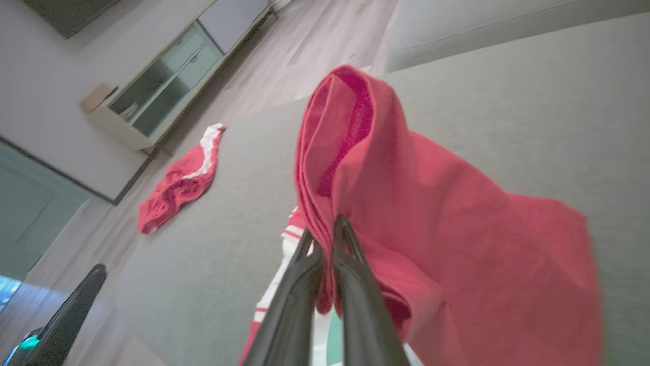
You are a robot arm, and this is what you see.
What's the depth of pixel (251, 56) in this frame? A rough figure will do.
About 234 centimeters.
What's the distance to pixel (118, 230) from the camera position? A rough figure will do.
About 163 centimeters.
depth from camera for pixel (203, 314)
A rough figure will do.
About 31 centimeters.
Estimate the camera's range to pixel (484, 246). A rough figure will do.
About 15 centimeters.
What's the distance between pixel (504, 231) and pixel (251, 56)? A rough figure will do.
About 272 centimeters.
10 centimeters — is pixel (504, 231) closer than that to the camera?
No.
